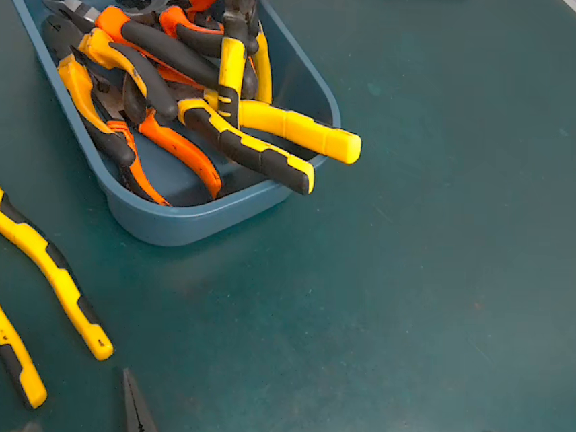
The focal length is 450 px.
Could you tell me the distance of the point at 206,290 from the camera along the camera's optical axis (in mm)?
287

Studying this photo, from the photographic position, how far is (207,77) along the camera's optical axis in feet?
0.92

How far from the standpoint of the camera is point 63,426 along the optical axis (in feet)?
0.76

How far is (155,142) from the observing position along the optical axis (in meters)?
0.32

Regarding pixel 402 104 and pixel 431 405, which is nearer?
pixel 431 405

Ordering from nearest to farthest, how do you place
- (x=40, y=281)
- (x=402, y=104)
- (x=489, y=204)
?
1. (x=40, y=281)
2. (x=489, y=204)
3. (x=402, y=104)

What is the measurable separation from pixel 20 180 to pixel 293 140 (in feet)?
0.58

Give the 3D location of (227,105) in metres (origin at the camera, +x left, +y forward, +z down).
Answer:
(0.037, 0.271, -0.063)

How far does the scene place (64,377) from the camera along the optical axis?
0.791 ft

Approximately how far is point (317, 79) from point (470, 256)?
7.04 inches

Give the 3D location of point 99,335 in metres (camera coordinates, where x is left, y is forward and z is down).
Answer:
(0.103, 0.242, 0.060)

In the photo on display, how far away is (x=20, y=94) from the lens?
30.9 centimetres

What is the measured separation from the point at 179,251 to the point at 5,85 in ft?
0.56

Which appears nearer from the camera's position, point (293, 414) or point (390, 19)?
point (293, 414)

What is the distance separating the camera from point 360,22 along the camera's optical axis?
0.46 metres

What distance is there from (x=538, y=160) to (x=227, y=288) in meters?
0.33

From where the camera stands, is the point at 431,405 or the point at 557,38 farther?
the point at 557,38

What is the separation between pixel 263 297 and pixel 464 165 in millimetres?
226

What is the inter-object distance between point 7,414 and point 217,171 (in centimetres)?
17.4

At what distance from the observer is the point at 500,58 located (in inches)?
19.92

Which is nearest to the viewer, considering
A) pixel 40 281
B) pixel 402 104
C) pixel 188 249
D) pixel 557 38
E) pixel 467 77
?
pixel 40 281

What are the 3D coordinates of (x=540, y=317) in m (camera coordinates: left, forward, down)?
(-0.190, 0.358, 0.072)

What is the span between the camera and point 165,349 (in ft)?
0.86
